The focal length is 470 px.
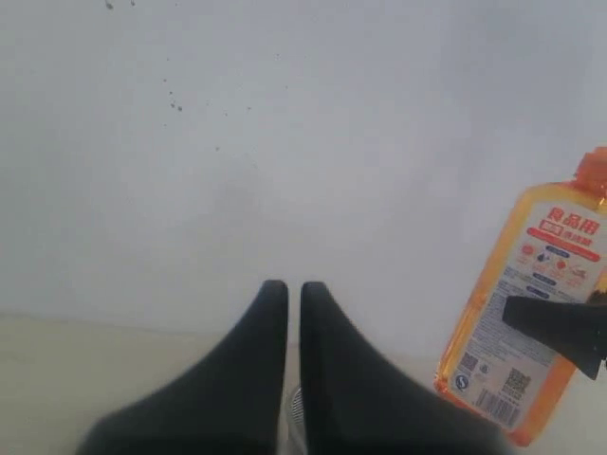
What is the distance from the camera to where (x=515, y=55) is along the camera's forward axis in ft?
2.289

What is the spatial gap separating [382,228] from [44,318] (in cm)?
49.1

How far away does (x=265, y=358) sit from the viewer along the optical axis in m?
0.076

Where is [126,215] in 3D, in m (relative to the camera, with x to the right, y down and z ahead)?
(-0.229, 0.012, 0.616)

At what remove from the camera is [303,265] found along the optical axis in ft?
2.357

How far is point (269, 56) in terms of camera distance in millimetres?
613

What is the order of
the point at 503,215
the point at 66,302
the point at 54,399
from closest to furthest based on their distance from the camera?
the point at 54,399
the point at 66,302
the point at 503,215

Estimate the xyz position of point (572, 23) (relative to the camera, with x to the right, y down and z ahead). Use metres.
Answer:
(0.406, -0.275, 0.707)

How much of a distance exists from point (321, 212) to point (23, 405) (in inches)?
16.81

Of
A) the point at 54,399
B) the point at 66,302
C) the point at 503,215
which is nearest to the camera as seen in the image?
the point at 54,399

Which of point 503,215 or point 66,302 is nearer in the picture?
point 66,302

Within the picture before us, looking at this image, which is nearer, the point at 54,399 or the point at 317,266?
the point at 54,399

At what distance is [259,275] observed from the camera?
0.701 metres

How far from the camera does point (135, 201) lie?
61.4cm

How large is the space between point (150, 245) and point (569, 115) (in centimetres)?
68.0

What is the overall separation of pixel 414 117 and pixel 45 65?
48.5cm

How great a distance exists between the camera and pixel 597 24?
2.363ft

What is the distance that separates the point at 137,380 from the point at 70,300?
0.524 feet

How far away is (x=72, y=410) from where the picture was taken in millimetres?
462

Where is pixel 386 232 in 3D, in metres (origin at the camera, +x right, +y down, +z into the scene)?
(0.135, 0.042, 0.739)

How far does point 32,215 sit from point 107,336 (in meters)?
0.180

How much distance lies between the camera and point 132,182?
60.6cm
